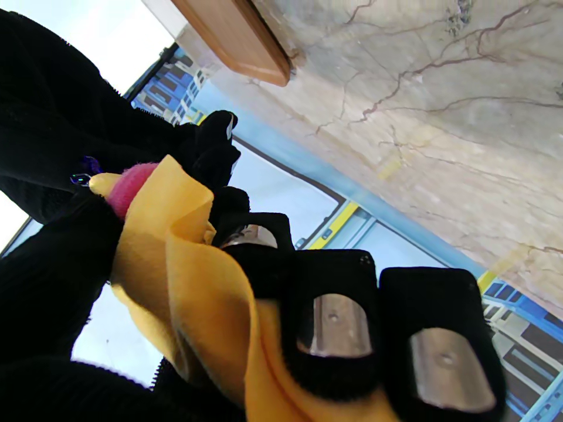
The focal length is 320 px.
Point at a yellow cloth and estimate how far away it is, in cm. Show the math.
Location: (180, 286)
Edges: (182, 375), (268, 300)
Size in the image = sqrt((268 - 182)^2 + (375 - 300)^2) = 114 px
Actual size ≈ 2.8 cm
Distance from the camera = focal length * actual size / size in the image = 320 * 2.8 / 114 = 7.9 cm
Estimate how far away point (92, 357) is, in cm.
64.7
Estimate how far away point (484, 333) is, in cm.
6.8
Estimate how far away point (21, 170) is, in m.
0.118
